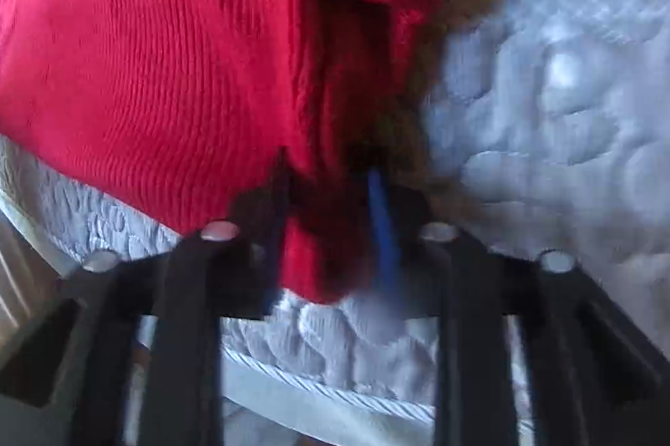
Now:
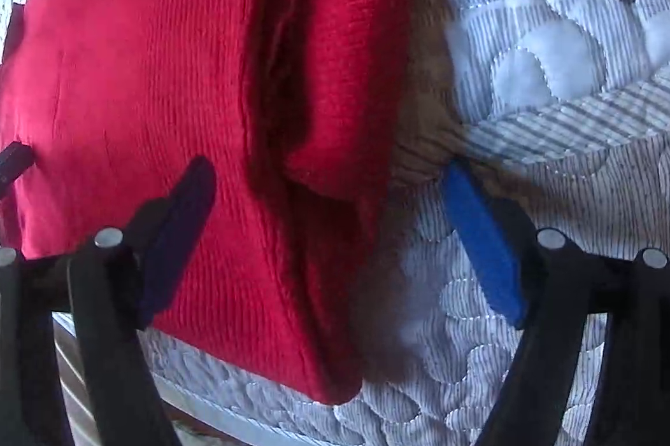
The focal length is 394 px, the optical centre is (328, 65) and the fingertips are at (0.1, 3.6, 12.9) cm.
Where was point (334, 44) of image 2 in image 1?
out of view
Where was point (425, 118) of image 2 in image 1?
out of view
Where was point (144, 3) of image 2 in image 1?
out of view
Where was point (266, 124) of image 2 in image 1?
out of view
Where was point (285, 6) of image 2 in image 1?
out of view
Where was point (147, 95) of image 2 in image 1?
out of view
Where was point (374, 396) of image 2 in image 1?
[355, 304]
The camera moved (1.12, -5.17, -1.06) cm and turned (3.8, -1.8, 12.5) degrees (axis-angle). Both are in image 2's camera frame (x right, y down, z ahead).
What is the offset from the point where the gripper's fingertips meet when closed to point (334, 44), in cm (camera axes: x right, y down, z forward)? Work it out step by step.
Match in image 1: out of view, so can't triangulate
Depth: about 11.9 cm
Right of the camera = (x - centre x) * depth / focal length = (334 - 328) * 11.9 / 394 = 0.2 cm
Down from the camera = (y - centre y) * depth / focal length = (44 - 65) * 11.9 / 394 = -0.6 cm
Offset = (right, down, depth) - fingertips = (0.2, -0.6, 11.9) - (0.1, 3.6, 12.9) = (0.1, -4.2, -1.0) cm
Would closing now pinch that exact spot? no
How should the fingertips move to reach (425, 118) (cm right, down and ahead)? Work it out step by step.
Match in image 1: out of view, so can't triangulate
Depth: about 12.0 cm
Right of the camera = (x - centre x) * depth / focal length = (425 - 328) * 12.0 / 394 = 3.0 cm
Down from the camera = (y - centre y) * depth / focal length = (118 - 65) * 12.0 / 394 = 1.6 cm
Offset = (right, down, depth) - fingertips = (3.0, 1.6, 12.0) - (0.1, 3.6, 12.9) = (2.9, -2.0, -0.9) cm
Would closing now pinch that exact spot? no
